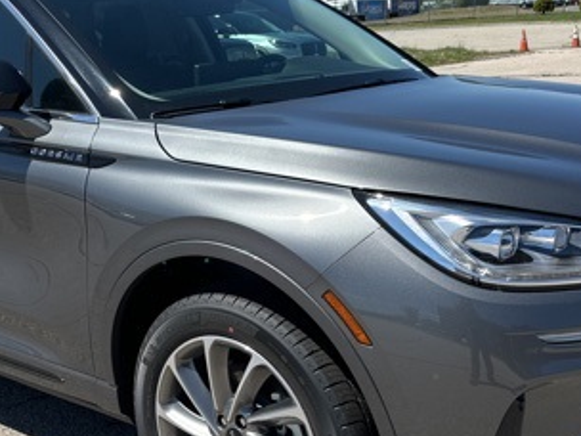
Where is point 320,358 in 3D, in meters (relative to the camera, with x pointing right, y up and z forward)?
(0.08, -0.36, 2.55)

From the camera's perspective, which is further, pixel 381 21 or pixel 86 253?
pixel 381 21

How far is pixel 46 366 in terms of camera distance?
3311mm

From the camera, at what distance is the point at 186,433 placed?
296cm

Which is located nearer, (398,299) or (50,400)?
(398,299)

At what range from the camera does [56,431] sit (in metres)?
3.97

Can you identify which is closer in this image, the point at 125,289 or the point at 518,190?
the point at 518,190

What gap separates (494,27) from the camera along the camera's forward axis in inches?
1889

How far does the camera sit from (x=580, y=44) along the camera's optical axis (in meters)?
29.9

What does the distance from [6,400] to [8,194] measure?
54.6 inches

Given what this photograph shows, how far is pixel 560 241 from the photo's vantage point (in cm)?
233

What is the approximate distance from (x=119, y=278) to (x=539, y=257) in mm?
1260

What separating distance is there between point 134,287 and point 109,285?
0.09 meters

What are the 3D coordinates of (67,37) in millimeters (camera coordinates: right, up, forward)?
(-730, 592, 3288)

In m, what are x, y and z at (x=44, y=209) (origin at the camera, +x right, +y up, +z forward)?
(-0.78, 0.03, 3.17)

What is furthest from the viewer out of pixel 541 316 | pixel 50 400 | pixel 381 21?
pixel 381 21

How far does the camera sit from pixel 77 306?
313cm

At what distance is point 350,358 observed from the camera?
246cm

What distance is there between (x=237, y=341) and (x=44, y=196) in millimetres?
879

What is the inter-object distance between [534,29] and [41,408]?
41.0 meters

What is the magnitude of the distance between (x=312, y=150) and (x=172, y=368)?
78 cm

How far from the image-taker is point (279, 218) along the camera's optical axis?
2.57m

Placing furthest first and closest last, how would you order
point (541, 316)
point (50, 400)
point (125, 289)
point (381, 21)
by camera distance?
point (381, 21)
point (50, 400)
point (125, 289)
point (541, 316)
